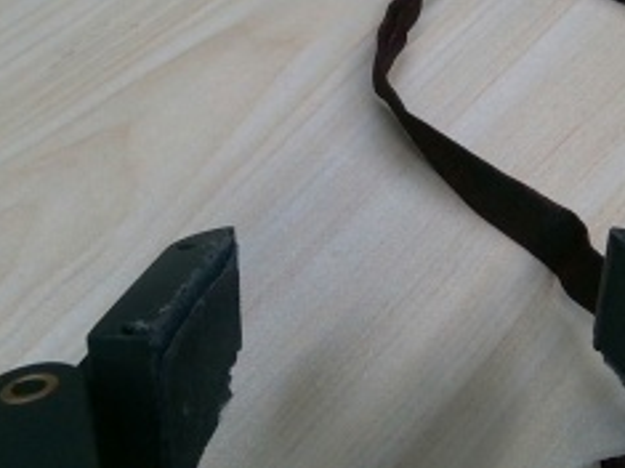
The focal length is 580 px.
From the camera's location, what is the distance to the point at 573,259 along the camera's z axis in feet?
0.42

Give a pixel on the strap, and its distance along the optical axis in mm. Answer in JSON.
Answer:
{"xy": [525, 198], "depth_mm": 133}

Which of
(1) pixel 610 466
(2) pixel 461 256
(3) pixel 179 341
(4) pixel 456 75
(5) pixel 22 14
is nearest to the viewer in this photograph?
(3) pixel 179 341

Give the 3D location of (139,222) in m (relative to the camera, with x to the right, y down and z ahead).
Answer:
(-0.042, -0.003, 0.147)

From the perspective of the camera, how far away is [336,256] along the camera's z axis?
0.14 m

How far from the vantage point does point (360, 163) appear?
0.483ft

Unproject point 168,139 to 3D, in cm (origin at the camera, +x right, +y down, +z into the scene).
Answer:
(-3.7, -2.5, 15.6)

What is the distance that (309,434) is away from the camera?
122 mm

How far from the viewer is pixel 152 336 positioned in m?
0.07

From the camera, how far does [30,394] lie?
6.9 cm

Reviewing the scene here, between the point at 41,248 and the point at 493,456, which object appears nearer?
the point at 493,456

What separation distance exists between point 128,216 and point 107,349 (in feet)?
0.27

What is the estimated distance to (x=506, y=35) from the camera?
0.16m

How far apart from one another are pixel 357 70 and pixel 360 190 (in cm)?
3.8

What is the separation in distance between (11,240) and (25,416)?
0.313 ft

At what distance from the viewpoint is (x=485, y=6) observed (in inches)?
6.50

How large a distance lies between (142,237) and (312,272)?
0.04 metres
